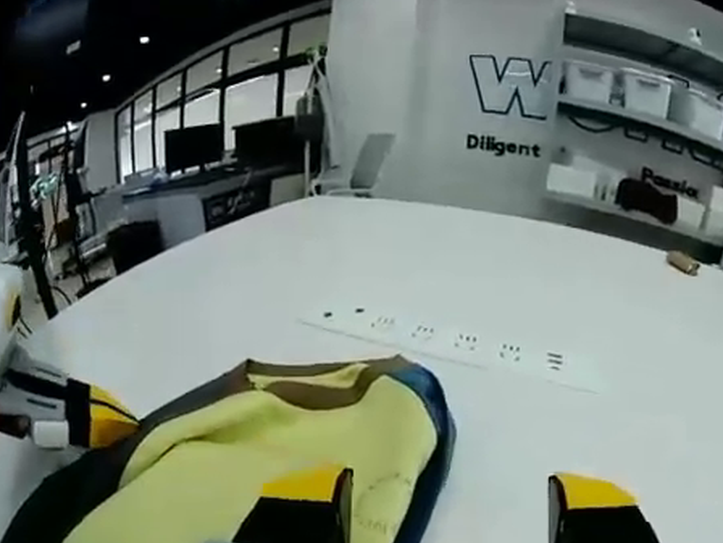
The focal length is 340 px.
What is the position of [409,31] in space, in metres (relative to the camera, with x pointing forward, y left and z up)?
(1.942, -0.214, 1.686)

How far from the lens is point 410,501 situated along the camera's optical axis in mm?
143

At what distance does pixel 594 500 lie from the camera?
0.060 meters

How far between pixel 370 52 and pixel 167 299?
234.5cm

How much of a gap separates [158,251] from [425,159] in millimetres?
2074

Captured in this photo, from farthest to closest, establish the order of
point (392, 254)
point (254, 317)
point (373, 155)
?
point (373, 155), point (392, 254), point (254, 317)

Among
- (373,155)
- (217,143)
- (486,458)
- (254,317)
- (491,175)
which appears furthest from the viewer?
(217,143)

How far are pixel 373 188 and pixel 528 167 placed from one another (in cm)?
111.2

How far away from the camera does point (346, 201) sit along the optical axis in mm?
946

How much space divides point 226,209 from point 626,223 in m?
2.562

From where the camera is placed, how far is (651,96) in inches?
43.61

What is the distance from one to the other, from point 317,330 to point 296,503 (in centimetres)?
25.4

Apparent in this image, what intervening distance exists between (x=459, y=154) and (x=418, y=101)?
1.711 feet

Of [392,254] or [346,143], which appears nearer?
[392,254]

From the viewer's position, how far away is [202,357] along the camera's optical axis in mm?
294

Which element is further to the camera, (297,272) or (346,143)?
(346,143)

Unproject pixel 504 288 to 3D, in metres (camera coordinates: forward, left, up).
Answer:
(0.398, -0.177, -0.019)

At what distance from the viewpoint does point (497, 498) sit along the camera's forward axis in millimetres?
148

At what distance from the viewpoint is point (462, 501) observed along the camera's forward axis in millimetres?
150

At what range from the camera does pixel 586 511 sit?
5.6cm

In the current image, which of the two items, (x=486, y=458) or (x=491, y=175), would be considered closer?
(x=486, y=458)

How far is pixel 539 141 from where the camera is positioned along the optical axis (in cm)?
201.4

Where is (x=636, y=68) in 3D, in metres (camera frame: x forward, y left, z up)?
(1.451, -1.706, 1.512)
